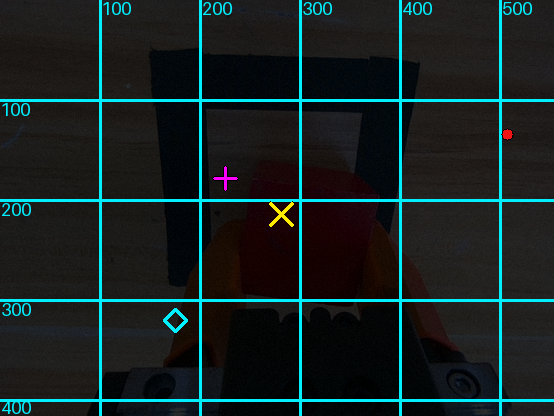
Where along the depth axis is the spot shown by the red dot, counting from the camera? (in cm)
14.0
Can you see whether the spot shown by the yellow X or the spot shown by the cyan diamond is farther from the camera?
spot shown by the cyan diamond
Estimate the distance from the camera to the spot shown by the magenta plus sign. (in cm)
14.5
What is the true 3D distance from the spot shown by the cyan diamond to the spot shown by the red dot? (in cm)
17.4
